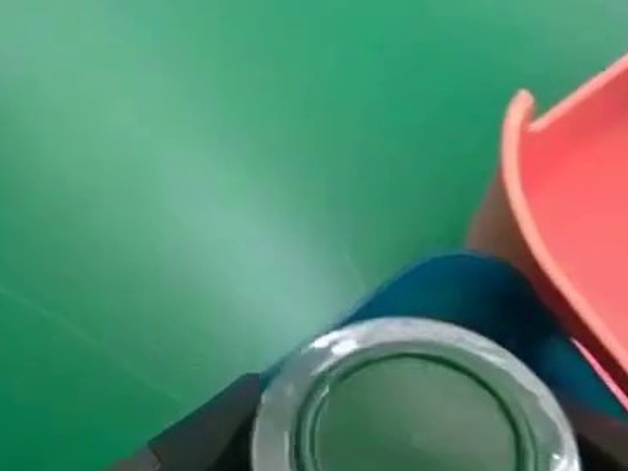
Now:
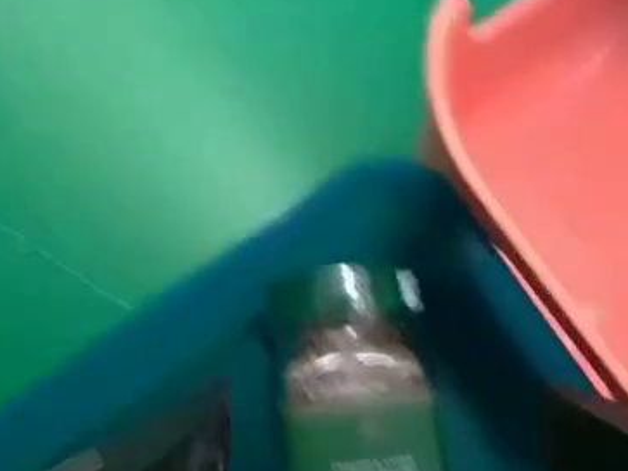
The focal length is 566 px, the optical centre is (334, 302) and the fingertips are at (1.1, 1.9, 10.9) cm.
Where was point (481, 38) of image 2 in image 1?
[541, 128]
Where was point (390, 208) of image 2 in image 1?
[461, 297]
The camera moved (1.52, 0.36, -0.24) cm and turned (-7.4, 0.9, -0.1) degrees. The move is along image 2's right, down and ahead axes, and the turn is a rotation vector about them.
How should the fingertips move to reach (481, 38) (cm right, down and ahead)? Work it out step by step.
Same point in image 1: (541, 128)
Lens distortion: small
Without the rotation = (541, 128) rotated by (7.4, -0.9, 0.1) degrees = (541, 46)
Disparity in x = 541 − 481 = 60 px
Pixels from centre = 541 − 334 = 207 px
Depth = (focal length × move right − pixels from centre × move ahead) / disparity = (566 × 1.52 − 207 × (-0.24)) / 60 = (860.32 − (-49.68)) / 60 = 910 / 60 = 15.2 cm
Right of the camera = (x − centre x) × depth / focal length = (481 − 334) × 15.2 / 566 = 3.9 cm
Down from the camera = (y − centre y) × depth / focal length = (38 − 302) × 15.2 / 566 = -7.1 cm
From the fingertips = (right, down, depth) − fingertips = (3.9, -7.1, 15.2) − (1.1, 1.9, 10.9) = (2.8, -9.0, 4.3) cm
Between the fingers? no
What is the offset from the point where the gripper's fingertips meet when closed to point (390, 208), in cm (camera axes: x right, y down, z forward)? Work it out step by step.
Same point in image 1: (461, 297)
Lens distortion: small
Without the rotation = (461, 297) rotated by (7.4, -0.9, 0.1) degrees = (453, 224)
Disparity in x = 453 − 390 = 63 px
Pixels from centre = 453 − 334 = 119 px
Depth = (focal length × move right − pixels from centre × move ahead) / disparity = (566 × 1.52 − 119 × (-0.24)) / 63 = (860.32 − (-28.56)) / 63 = 888.88 / 63 = 14.1 cm
Right of the camera = (x − centre x) × depth / focal length = (390 − 334) × 14.1 / 566 = 1.4 cm
Down from the camera = (y − centre y) × depth / focal length = (208 − 302) × 14.1 / 566 = -2.3 cm
From the fingertips = (right, down, depth) − fingertips = (1.4, -2.3, 14.1) − (1.1, 1.9, 10.9) = (0.3, -4.2, 3.2) cm
Between the fingers? no
